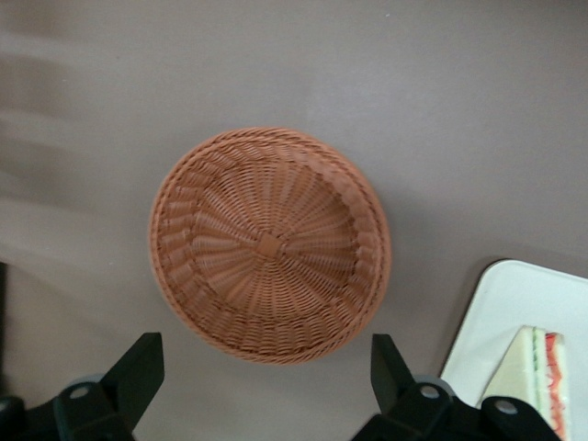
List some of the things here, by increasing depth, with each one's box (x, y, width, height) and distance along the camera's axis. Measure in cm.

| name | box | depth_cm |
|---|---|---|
| sandwich | [481, 326, 90, 115] | 41.8 |
| white tray | [441, 260, 147, 181] | 44.2 |
| brown wicker basket | [150, 128, 241, 236] | 45.5 |

